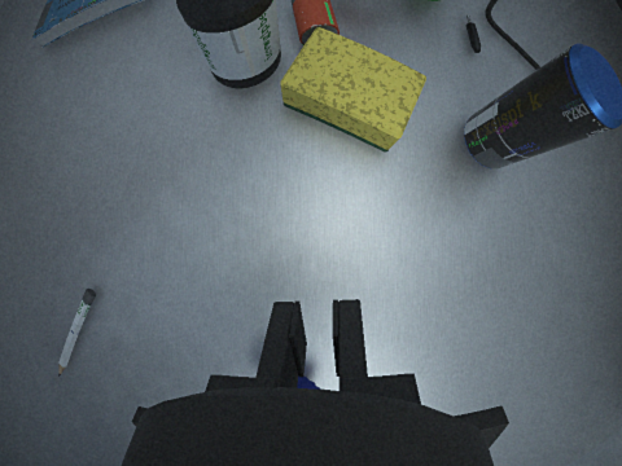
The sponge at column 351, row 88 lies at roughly 18.6 cm from the camera.
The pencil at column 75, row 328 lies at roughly 20.7 cm from the camera.
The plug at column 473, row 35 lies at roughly 21.7 cm from the camera.
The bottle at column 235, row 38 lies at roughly 15.5 cm from the camera.
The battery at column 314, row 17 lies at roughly 19.1 cm from the camera.
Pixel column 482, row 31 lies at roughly 22.7 cm from the camera.
